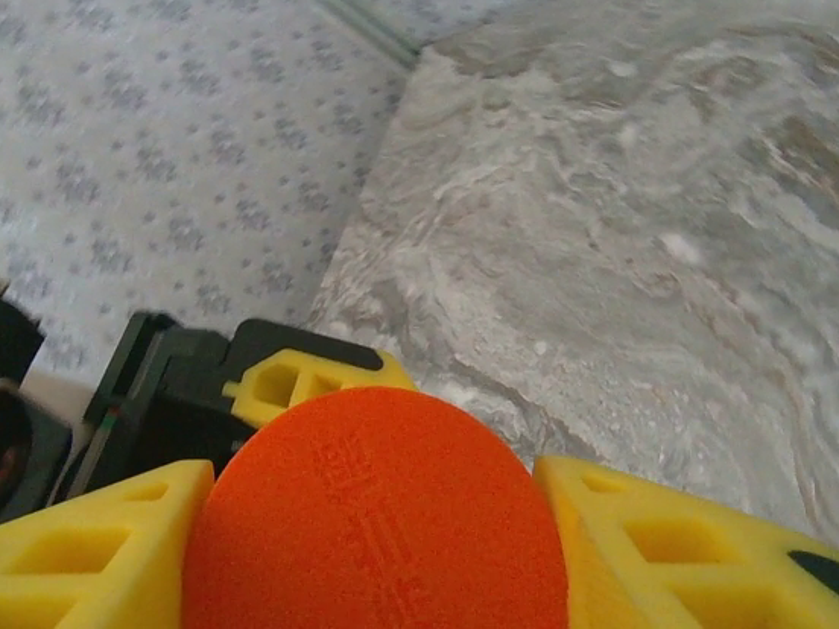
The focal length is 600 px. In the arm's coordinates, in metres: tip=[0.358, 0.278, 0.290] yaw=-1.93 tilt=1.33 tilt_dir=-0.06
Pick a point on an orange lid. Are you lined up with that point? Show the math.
Orange lid: pixel (373, 509)
Where the gripper would land if lowered straight down: (373, 489)
Error right in the picture ≈ 0.012 m
Error up in the picture ≈ -0.009 m
Picture right, in the arm's axes = (cos(yaw), sin(yaw)) = (cos(-1.93), sin(-1.93)) = (-0.352, -0.936)
Picture up, in the arm's axes = (-sin(yaw), cos(yaw)) = (0.936, -0.352)
Move = error right * picture right + error up * picture up = 0.012 * (-0.352, -0.936) + (-0.009) * (0.936, -0.352) = (-0.013, -0.008) m
Goal = tip + move = (0.358, 0.278) + (-0.013, -0.008) = (0.345, 0.270) m
Distance to move = sqrt((-0.013)^2 + (-0.008)^2) = 0.015 m
Lined up (within 0.02 m)? 0.015 < 0.02, so yes
